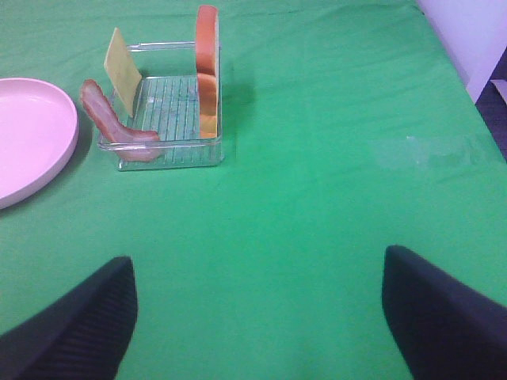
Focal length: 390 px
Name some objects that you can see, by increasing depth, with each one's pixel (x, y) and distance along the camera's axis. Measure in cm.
1. pink plate: [39, 130]; 48.4 cm
2. wire dish rack: [166, 100]; 53.3 cm

